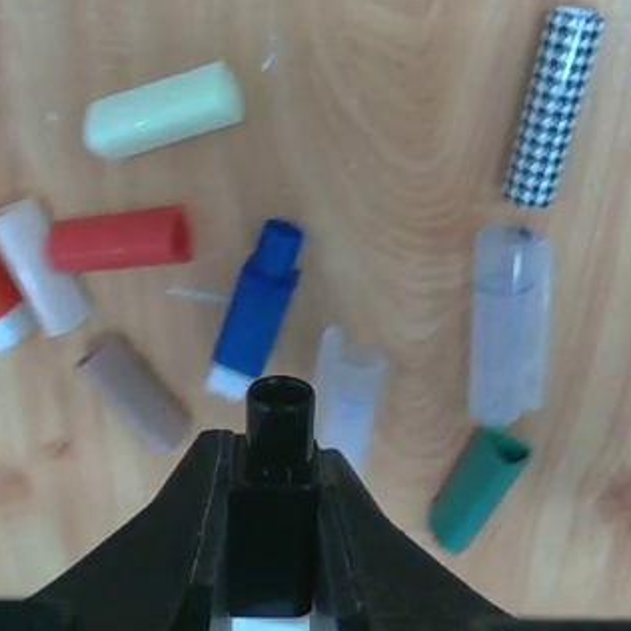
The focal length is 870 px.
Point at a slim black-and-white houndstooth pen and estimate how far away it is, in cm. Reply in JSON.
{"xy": [576, 22], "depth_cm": 14.6}
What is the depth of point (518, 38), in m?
0.16
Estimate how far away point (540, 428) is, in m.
0.19
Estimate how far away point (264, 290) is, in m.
0.18
